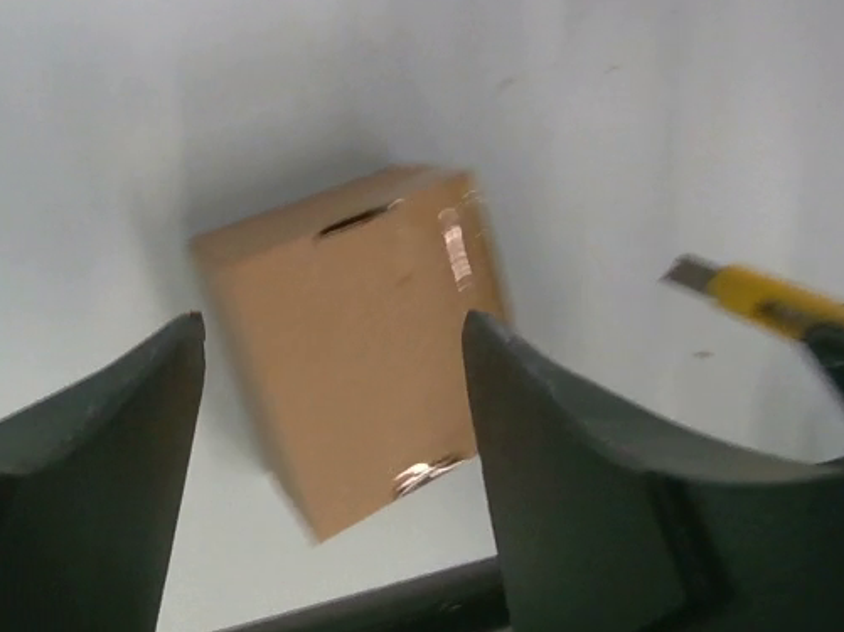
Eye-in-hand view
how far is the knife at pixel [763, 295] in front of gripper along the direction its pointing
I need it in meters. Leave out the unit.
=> 0.053
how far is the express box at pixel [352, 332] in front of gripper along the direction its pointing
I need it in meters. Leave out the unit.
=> 0.043
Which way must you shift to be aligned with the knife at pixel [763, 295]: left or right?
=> right
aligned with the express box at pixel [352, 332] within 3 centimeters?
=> No
